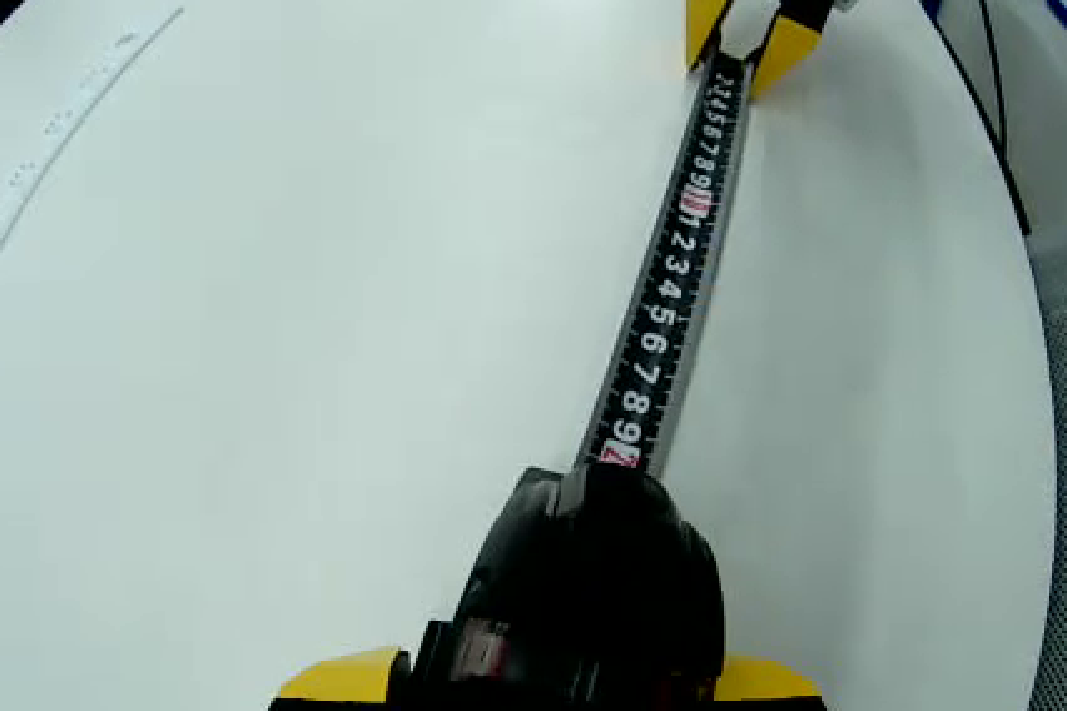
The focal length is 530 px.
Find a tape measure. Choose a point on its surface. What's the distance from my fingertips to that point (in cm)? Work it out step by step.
Where the fingertips would meet: pixel (582, 645), depth ≈ 11.6 cm
Tape measure: pixel (632, 424), depth ≈ 16.2 cm
Forward = object depth - fingertip depth = 16.2 - 11.6 = 4.6 cm
Right of the fingertips ≈ 1.6 cm
Down from the fingertips ≈ -5.0 cm
Distance = sqrt(forward^2 + right^2 + down^2) = sqrt(4.6^2 + 1.6^2 + (-5.0)^2) = 7.0 cm
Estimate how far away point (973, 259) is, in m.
0.200
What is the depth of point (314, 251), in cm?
18.2
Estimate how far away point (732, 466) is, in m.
0.165
